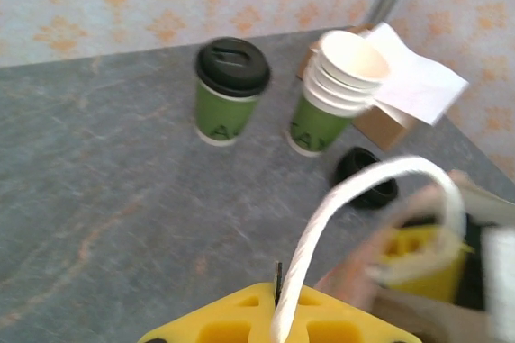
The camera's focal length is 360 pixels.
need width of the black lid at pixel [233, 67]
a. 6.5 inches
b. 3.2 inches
b
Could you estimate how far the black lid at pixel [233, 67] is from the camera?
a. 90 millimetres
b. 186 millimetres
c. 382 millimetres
c
